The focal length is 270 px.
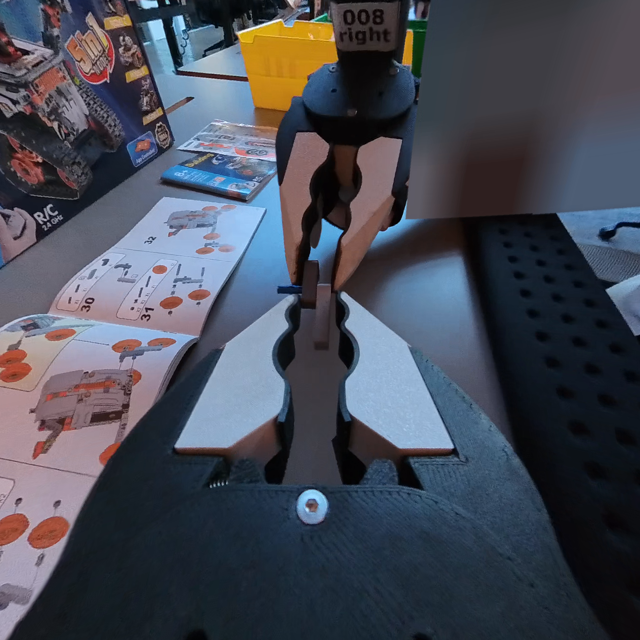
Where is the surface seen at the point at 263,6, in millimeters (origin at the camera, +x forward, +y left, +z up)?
(3251, 688, 3791)

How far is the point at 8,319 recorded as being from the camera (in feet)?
0.68

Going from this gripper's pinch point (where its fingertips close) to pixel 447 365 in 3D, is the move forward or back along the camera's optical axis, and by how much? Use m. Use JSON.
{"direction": "forward", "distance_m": 0.045}

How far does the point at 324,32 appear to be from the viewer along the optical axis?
21.87 inches

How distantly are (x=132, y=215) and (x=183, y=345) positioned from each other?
208 millimetres

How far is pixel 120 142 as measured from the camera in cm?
32.4

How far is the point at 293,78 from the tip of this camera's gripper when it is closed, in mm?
528

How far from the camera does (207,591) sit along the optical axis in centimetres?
4.1

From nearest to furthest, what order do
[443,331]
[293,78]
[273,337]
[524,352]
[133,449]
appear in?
1. [133,449]
2. [273,337]
3. [524,352]
4. [443,331]
5. [293,78]

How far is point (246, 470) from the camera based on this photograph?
0.06 m

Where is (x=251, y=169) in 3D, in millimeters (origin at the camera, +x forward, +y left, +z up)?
(368, 94, 207)

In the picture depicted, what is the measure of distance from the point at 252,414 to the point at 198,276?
0.647 feet

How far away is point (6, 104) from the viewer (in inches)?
8.71

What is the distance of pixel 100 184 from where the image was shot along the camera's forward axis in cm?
31.1

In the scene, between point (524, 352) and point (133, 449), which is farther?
point (524, 352)

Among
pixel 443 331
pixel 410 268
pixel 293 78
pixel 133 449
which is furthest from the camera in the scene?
pixel 293 78

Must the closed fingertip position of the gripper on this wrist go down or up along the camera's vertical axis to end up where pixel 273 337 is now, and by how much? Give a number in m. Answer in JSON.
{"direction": "down", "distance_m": 0.021}

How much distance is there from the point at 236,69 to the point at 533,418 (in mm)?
1023

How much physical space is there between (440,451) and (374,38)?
0.749 feet

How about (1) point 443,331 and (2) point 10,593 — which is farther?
(1) point 443,331

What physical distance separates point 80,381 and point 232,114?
0.54m

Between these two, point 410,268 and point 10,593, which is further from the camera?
point 410,268

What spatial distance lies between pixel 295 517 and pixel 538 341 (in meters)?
0.21

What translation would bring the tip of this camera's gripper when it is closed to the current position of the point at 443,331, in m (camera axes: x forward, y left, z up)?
(0.063, -0.100, -0.024)

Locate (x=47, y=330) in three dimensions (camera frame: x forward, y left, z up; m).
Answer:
(0.184, 0.186, -0.007)

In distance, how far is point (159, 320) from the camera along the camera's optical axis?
0.21 meters

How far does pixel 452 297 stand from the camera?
23.9cm
